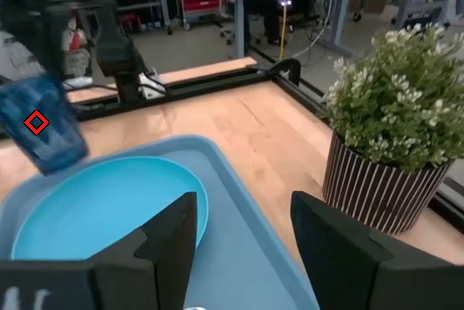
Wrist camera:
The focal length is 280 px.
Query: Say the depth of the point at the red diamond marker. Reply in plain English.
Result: Somewhere near 345 mm.
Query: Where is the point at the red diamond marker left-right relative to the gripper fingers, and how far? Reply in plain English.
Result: Roughly 233 mm left for the point at the red diamond marker.
